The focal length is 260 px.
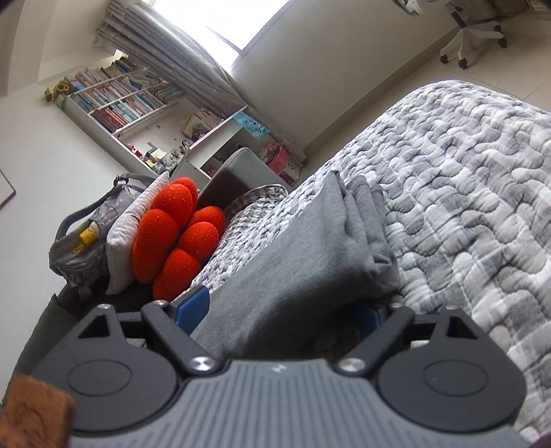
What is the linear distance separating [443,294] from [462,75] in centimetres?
150.7

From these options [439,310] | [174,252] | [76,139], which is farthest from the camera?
[76,139]

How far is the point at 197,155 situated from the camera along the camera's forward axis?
137.5cm

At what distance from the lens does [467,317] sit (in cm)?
6.7

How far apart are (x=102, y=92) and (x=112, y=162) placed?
0.65 metres

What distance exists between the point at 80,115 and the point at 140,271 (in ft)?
4.59

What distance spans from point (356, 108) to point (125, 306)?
2066mm

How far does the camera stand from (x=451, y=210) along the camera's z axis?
5.25 inches

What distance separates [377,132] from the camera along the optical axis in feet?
0.97

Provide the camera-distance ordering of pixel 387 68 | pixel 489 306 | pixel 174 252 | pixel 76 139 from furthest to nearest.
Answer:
pixel 387 68
pixel 76 139
pixel 174 252
pixel 489 306

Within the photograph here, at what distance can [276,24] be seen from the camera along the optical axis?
5.215 ft

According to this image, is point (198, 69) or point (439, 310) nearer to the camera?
point (439, 310)

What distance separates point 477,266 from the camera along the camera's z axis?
9.8 cm

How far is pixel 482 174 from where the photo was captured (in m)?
0.12

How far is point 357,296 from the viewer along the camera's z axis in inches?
4.42

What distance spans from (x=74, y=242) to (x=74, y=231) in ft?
0.12

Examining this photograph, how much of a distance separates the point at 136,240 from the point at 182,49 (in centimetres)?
184.3

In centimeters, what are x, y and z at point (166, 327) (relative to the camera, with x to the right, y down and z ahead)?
(-3.6, 3.2, 7.3)

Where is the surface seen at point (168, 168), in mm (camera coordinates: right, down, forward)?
(-709, -393, 1535)

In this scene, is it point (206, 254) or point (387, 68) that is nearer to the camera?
point (206, 254)

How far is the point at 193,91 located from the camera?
1.95 meters

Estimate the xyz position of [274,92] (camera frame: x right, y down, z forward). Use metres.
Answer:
(-0.020, -1.164, 1.969)
